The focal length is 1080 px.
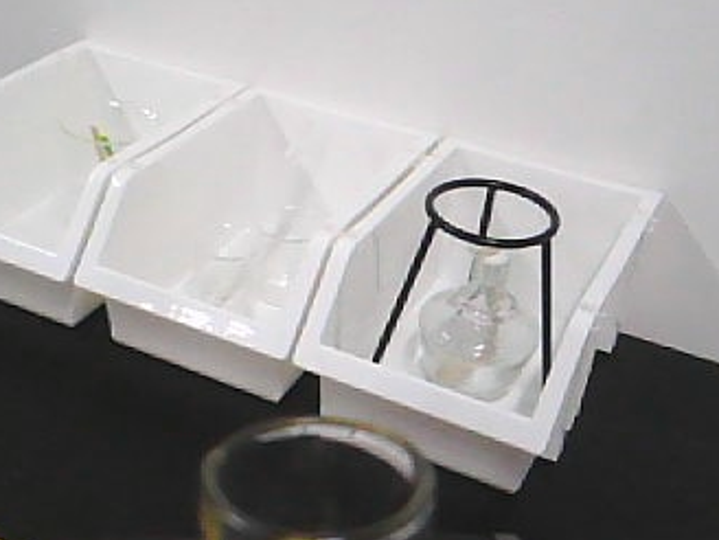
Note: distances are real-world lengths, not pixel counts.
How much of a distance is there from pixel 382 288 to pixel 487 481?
13.7 centimetres

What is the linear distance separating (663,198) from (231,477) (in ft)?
2.247

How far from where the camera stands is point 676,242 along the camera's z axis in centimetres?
75.7

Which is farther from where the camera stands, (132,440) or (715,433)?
(715,433)

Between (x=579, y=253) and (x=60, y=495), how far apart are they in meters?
0.382

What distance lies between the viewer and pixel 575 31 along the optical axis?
0.721m

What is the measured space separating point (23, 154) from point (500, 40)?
36.7 cm

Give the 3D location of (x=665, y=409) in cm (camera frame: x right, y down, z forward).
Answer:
(20.2, 9.3, 72.6)

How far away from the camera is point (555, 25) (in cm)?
72.4

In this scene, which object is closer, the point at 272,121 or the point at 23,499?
the point at 23,499

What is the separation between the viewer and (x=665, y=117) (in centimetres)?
72.2

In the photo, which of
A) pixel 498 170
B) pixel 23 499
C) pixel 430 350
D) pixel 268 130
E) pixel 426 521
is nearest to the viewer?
pixel 426 521

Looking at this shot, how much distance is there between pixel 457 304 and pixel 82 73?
381 mm

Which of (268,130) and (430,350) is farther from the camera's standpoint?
(268,130)

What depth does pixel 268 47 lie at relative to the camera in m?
0.819

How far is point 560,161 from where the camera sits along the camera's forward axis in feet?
2.511

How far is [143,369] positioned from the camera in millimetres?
701

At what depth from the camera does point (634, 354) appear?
0.778 meters

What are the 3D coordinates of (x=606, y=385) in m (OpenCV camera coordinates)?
(0.167, 0.079, 0.743)

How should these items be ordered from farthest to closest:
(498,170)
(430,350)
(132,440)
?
(498,170)
(430,350)
(132,440)

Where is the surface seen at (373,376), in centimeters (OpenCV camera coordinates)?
(0.8, 6.1, 61.5)

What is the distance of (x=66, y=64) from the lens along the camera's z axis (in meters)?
0.852
